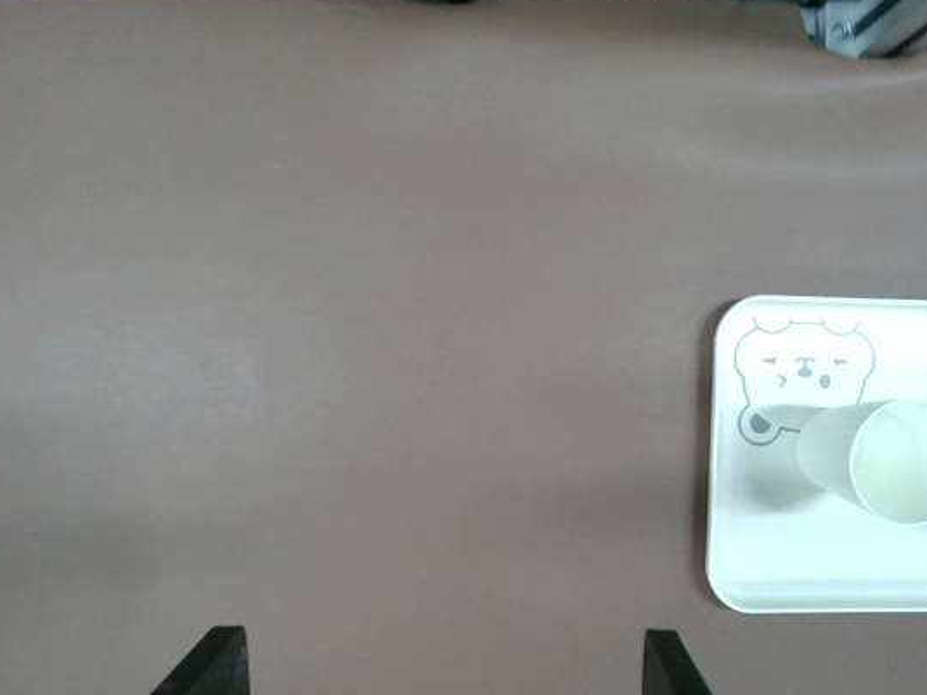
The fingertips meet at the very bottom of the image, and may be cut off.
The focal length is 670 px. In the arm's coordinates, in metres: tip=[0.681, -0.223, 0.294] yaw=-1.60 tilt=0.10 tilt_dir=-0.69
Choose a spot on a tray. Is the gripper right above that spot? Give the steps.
Tray: at (790, 550)
Spot straight below the gripper: (448, 496)
Error right in the image ≈ 0.243 m
Error up in the image ≈ -0.044 m
Image right, in the arm's axes = (cos(yaw), sin(yaw)) = (cos(-1.60), sin(-1.60)) = (-0.029, -1.000)
Image up, in the arm's axes = (-sin(yaw), cos(yaw)) = (1.000, -0.029)
Move = error right × image right + error up × image up = 0.243 × (-0.029, -1.000) + (-0.044) × (1.000, -0.029) = (-0.051, -0.242) m
Goal = tip + move = (0.681, -0.223) + (-0.051, -0.242) = (0.630, -0.465) m
Length of the move = √((-0.051)² + (-0.242)²) = 0.247 m
Lined up (within 0.02 m)? 0.247 ≥ 0.02, so no
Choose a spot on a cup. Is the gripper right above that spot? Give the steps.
Cup: at (891, 456)
Spot straight below the gripper: (448, 496)
Error right in the image ≈ 0.299 m
Error up in the image ≈ 0.024 m
Image right, in the arm's axes = (cos(yaw), sin(yaw)) = (cos(-1.60), sin(-1.60)) = (-0.029, -1.000)
Image up, in the arm's axes = (-sin(yaw), cos(yaw)) = (1.000, -0.029)
Move = error right × image right + error up × image up = 0.299 × (-0.029, -1.000) + 0.024 × (1.000, -0.029) = (0.015, -0.300) m
Goal = tip + move = (0.681, -0.223) + (0.015, -0.300) = (0.696, -0.523) m
Length of the move = √(0.015² + (-0.300)²) = 0.300 m
Lined up (within 0.02 m)? 0.300 ≥ 0.02, so no
